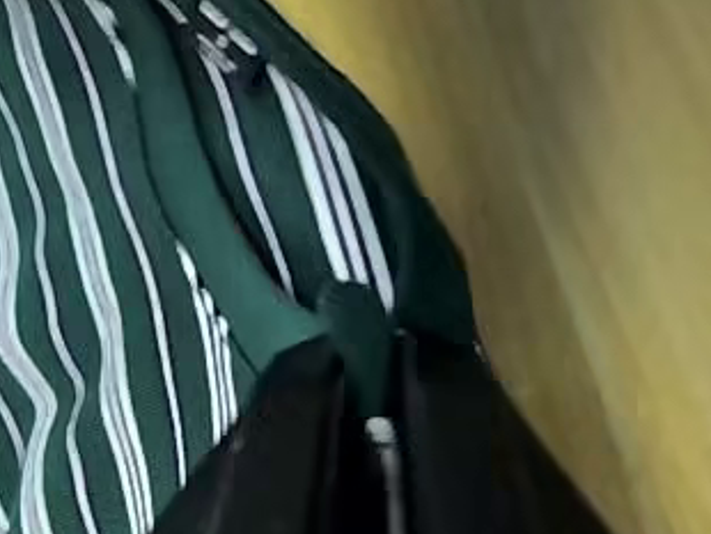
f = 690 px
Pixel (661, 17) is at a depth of 100 millimeters.
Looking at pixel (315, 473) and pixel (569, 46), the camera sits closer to pixel (315, 473).
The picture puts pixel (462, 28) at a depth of 118 millimeters.
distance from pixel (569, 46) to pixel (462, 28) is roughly 19 millimeters
